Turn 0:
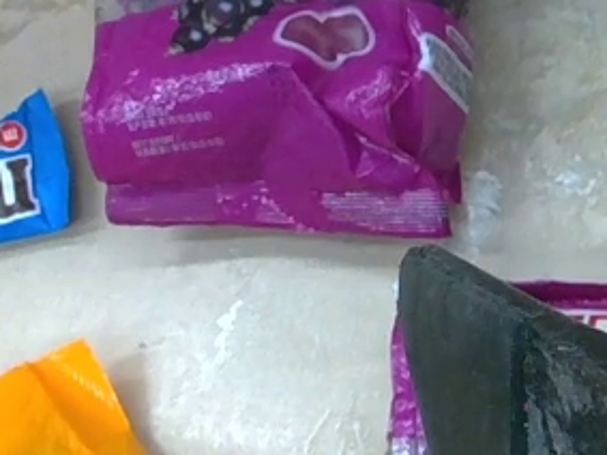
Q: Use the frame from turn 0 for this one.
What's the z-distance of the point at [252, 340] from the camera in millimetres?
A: I'd say 359 millimeters.
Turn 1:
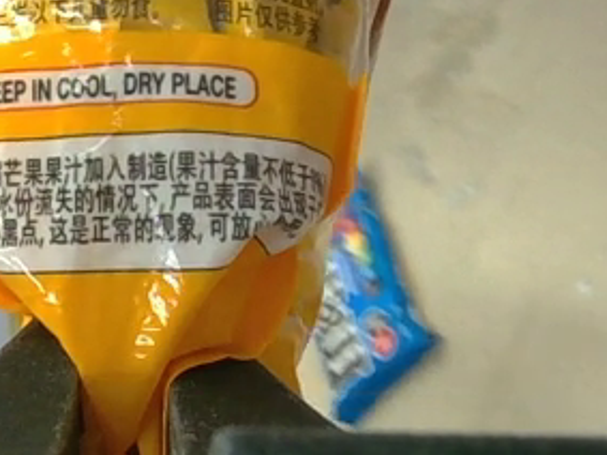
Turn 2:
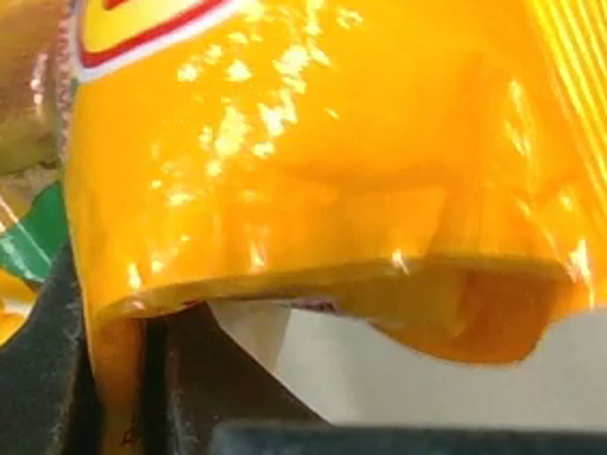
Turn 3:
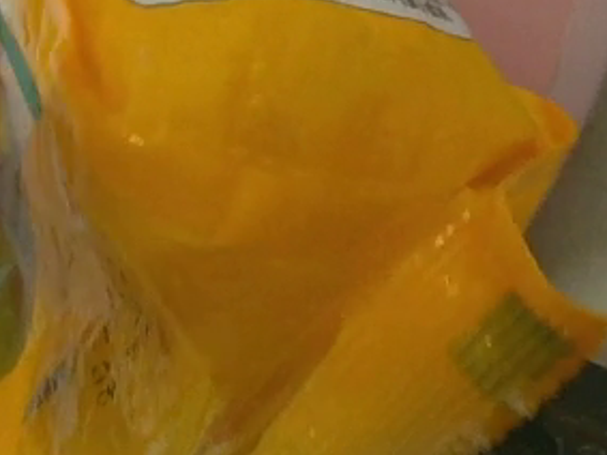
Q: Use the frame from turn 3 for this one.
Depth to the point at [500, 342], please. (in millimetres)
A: About 89 millimeters.
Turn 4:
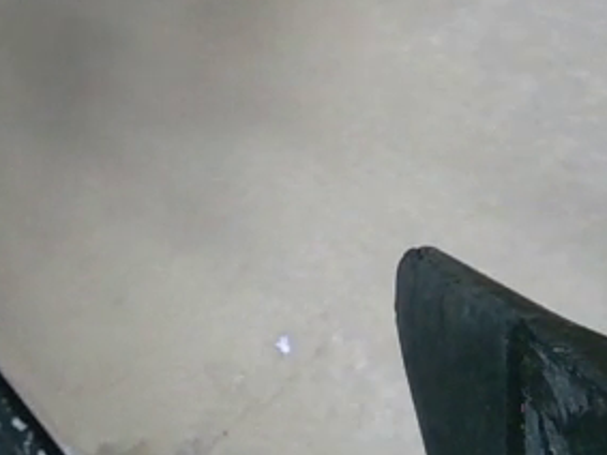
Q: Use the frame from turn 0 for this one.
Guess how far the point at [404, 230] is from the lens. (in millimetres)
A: Roughly 324 millimeters.
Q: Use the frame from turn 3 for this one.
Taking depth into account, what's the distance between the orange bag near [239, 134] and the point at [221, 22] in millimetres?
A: roughly 13 millimeters
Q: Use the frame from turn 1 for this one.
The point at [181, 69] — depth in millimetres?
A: Somewhere near 96 millimeters.
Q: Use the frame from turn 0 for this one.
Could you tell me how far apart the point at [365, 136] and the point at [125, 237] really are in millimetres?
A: approx 123 millimeters
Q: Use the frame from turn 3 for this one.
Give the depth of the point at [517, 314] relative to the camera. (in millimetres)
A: It's roughly 88 millimeters from the lens.
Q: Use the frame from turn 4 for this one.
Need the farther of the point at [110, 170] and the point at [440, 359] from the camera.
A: The point at [110, 170] is the more distant one.
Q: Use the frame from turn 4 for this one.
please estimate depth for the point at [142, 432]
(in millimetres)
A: 335 millimeters.
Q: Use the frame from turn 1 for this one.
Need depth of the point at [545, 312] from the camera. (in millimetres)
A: I'd say 381 millimeters.
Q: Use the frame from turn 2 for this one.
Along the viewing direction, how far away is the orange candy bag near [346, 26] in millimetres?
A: The orange candy bag near [346, 26] sits about 96 millimeters away.
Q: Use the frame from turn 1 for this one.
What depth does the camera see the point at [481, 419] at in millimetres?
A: 391 millimeters or so.
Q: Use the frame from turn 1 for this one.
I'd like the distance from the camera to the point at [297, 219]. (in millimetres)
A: Maybe 100 millimeters.
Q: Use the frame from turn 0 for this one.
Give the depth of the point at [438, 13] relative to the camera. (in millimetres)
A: The depth is 307 millimeters.
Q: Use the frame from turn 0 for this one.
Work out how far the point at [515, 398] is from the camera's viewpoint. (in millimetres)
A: That's 112 millimeters.
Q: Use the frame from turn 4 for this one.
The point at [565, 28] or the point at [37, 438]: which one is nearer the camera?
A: The point at [565, 28] is closer to the camera.
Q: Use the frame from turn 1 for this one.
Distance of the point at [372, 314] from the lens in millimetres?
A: It's roughly 438 millimeters from the lens.
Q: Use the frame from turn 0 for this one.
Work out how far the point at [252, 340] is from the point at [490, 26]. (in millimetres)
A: Around 148 millimeters.
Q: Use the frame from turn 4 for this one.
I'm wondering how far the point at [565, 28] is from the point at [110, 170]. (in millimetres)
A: Looks like 174 millimeters.
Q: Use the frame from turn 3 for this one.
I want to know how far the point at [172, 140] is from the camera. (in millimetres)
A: Its depth is about 92 millimeters.
